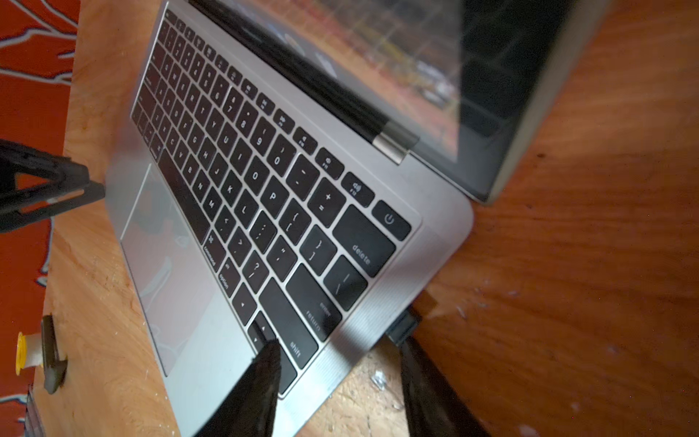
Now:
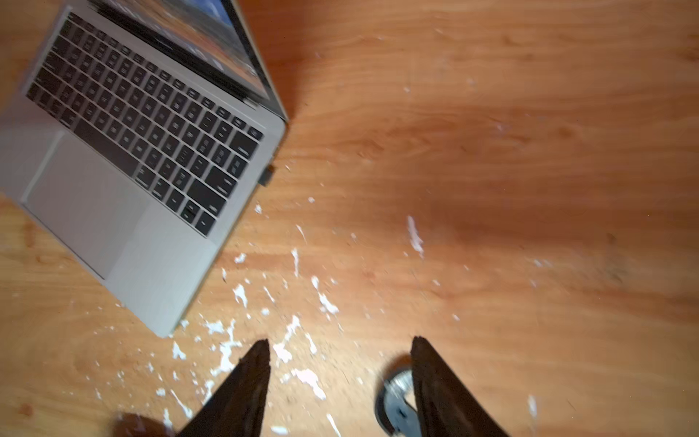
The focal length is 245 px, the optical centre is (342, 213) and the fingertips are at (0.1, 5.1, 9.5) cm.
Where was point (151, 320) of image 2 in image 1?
out of view
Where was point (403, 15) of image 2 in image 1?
out of view
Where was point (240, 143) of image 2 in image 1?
[356, 234]
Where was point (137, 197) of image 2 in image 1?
[204, 276]
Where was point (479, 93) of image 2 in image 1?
out of view
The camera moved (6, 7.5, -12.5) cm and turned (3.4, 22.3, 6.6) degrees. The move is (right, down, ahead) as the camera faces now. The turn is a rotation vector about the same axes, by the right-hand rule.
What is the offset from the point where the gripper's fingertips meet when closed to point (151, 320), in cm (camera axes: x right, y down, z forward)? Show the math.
In image 1: out of view, so can't triangulate
Estimated depth ≈ 22.2 cm
Right of the camera ≈ -17.4 cm
Down from the camera ≈ 9.1 cm
From the fingertips = (right, down, depth) − fingertips = (-17.4, 9.1, 22.2) − (0.1, 5.1, 9.5) = (-17.5, 4.0, 12.7) cm
Between the fingers? no
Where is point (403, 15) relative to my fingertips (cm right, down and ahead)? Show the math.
In image 1: out of view, so can't triangulate
Estimated depth ≈ 21.4 cm
Right of the camera ≈ 5.3 cm
Down from the camera ≈ -16.2 cm
From the fingertips = (right, down, depth) − fingertips = (5.3, -16.2, 21.4) − (0.1, 5.1, 9.5) = (5.2, -21.3, 11.9) cm
Between the fingers? no
